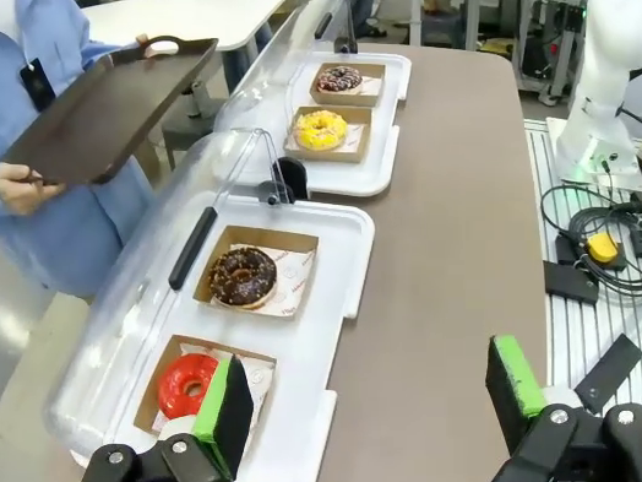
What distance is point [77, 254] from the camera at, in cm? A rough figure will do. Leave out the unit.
68
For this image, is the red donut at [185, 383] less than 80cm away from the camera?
yep
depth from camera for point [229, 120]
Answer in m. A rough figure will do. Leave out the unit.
0.63
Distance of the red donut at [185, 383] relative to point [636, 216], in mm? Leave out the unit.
956
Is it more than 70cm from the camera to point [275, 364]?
nope
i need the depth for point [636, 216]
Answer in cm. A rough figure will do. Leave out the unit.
82
